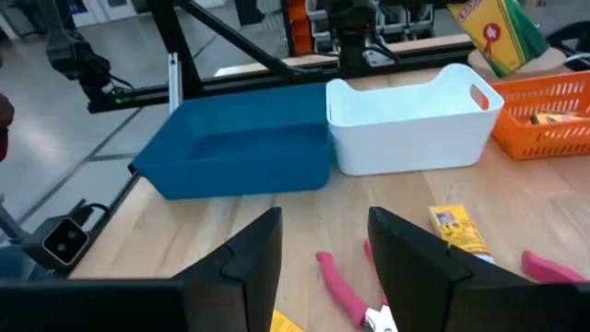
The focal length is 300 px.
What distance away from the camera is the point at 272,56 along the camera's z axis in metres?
0.623

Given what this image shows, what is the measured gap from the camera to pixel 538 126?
1.063 ft

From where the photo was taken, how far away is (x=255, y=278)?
0.067 m

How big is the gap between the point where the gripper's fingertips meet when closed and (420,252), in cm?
4.3

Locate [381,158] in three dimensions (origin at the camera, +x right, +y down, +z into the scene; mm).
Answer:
(103, -10, 365)

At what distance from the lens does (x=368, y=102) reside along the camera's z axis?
1.509 feet

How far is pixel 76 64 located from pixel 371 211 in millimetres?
726

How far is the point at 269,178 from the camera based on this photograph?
1.205ft

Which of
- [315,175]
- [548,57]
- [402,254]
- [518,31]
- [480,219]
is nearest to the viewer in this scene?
[402,254]

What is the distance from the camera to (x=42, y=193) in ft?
6.236

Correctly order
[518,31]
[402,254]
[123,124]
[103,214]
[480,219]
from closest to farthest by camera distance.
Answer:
1. [402,254]
2. [518,31]
3. [480,219]
4. [103,214]
5. [123,124]

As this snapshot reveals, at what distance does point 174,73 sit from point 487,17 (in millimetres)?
549

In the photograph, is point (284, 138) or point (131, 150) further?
point (131, 150)

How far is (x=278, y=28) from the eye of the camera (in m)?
2.696

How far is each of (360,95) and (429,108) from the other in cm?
10.4

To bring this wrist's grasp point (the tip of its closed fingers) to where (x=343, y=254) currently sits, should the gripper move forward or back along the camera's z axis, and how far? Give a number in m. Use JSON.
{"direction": "forward", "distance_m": 0.192}

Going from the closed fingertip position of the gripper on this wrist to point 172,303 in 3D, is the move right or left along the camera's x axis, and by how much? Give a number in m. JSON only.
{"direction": "left", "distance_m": 0.025}

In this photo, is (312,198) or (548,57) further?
(548,57)

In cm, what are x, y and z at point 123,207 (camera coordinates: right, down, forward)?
(-24.4, 5.8, 41.5)

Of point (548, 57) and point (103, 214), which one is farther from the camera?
point (548, 57)

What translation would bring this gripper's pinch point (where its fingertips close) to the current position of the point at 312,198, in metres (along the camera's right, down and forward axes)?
(0.009, 0.021, 0.261)

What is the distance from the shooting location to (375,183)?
1.221 feet

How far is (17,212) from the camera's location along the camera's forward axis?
5.857 feet

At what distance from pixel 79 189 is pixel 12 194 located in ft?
1.658

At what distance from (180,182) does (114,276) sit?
0.413 ft

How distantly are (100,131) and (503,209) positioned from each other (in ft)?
9.498

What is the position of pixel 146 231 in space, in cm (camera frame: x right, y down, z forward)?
(-18.9, 8.2, 37.2)
